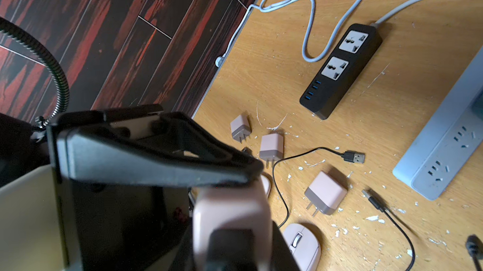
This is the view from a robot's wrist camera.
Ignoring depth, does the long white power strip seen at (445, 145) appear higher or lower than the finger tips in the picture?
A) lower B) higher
B
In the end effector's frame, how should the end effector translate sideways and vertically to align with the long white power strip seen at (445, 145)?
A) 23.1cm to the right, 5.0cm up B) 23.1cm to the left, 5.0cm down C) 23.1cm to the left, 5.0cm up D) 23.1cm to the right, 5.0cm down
D
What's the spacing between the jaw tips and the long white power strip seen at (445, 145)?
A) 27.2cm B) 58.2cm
A
